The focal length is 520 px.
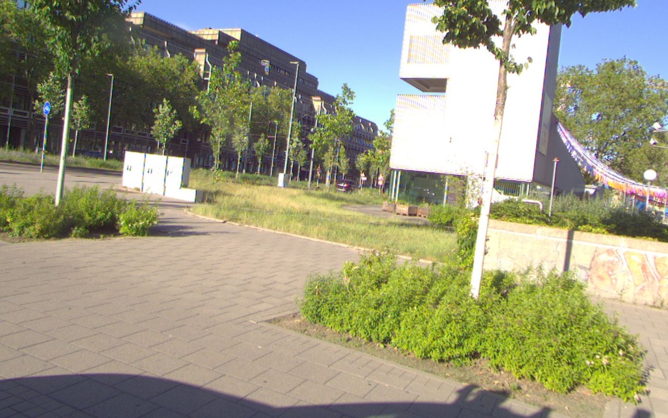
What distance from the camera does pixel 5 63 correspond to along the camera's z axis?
186ft

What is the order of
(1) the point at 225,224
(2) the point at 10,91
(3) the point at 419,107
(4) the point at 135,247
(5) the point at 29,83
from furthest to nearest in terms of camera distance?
(5) the point at 29,83 → (2) the point at 10,91 → (3) the point at 419,107 → (1) the point at 225,224 → (4) the point at 135,247

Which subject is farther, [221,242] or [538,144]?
[538,144]

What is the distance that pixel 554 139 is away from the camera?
36.8 metres

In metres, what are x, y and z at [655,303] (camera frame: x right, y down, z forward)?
(4.76, 1.34, 7.70)

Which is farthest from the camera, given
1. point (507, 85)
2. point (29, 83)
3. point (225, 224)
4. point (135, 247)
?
point (29, 83)

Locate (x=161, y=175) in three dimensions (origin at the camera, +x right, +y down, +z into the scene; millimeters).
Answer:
(-6344, -1188, 19299)

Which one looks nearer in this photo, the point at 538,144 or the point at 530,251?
the point at 530,251

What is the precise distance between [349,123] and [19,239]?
3135cm

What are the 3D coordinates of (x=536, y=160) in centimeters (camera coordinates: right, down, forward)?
(1235, -286, 3148)

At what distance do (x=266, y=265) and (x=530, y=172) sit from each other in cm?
2703

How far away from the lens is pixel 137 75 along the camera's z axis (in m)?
69.5

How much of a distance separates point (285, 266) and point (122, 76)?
72.0 meters

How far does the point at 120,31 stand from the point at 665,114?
73.0 meters

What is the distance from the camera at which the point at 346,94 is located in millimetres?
37628

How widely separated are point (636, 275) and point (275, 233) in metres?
6.69

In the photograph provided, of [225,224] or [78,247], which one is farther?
[225,224]

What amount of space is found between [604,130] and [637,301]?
215 feet

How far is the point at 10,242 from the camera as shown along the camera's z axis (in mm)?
7337

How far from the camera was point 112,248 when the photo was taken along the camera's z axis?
752cm

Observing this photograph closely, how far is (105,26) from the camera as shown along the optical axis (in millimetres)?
8803

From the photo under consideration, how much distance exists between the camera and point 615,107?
6404 cm

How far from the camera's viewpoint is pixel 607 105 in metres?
64.2
